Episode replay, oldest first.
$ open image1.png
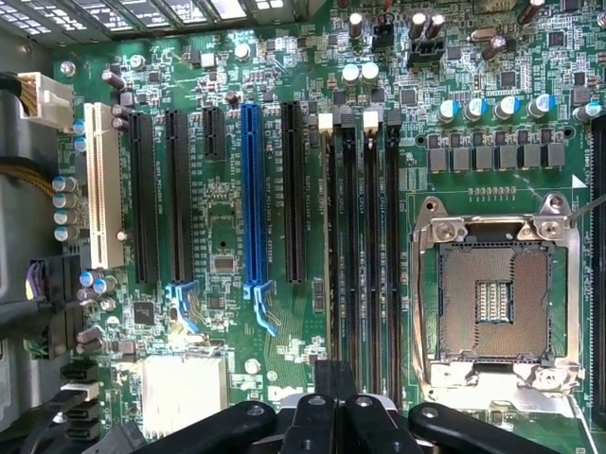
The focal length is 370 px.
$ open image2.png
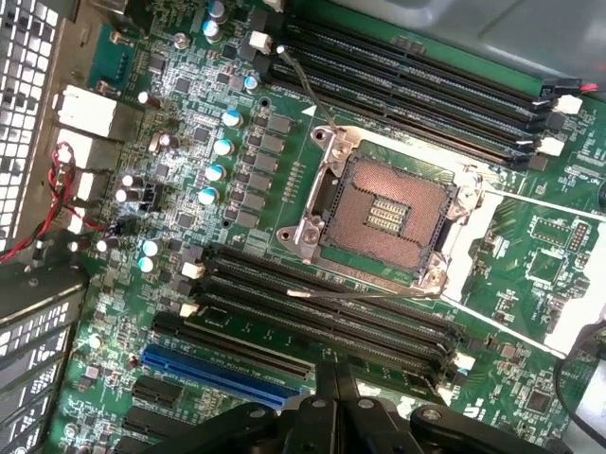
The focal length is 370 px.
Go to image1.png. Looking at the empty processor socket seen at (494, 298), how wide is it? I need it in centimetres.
4.9
